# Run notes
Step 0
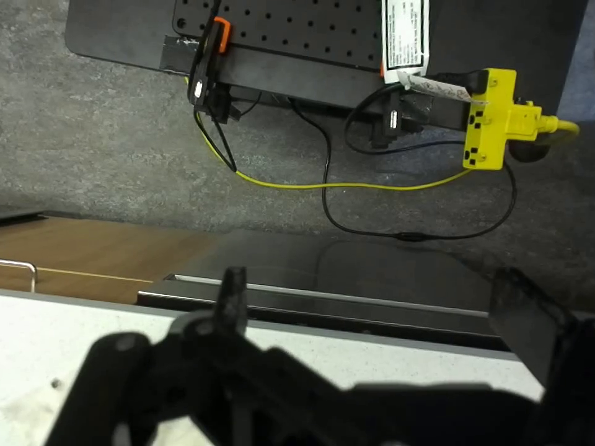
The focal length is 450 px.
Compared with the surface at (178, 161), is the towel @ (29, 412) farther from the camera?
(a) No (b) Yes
a
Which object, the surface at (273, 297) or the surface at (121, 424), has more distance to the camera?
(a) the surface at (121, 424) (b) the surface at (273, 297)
b
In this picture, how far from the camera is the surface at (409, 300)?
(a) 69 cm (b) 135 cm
a
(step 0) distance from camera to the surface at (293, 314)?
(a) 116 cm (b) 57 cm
b
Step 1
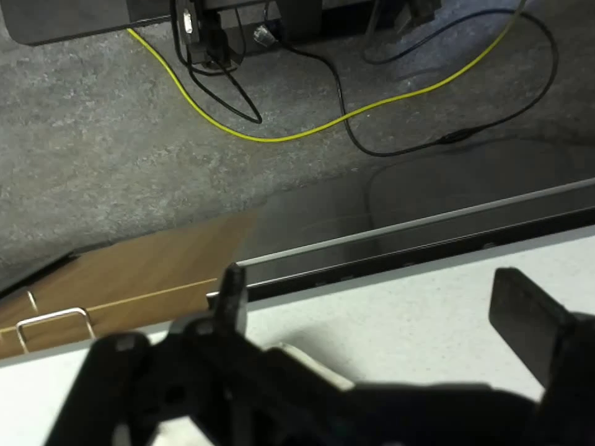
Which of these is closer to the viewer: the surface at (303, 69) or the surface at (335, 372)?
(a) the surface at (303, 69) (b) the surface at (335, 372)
b
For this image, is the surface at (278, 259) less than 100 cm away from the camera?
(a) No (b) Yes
b
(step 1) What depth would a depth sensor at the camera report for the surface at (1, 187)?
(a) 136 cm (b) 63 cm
a
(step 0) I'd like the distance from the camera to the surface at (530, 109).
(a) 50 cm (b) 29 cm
a
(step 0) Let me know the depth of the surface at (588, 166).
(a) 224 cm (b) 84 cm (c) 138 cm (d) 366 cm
c
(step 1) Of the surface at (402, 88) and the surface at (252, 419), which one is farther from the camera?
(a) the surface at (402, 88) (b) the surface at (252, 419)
a
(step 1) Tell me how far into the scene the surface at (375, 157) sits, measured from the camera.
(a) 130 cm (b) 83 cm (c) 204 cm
a
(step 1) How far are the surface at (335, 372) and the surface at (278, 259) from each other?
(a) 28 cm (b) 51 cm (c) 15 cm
c
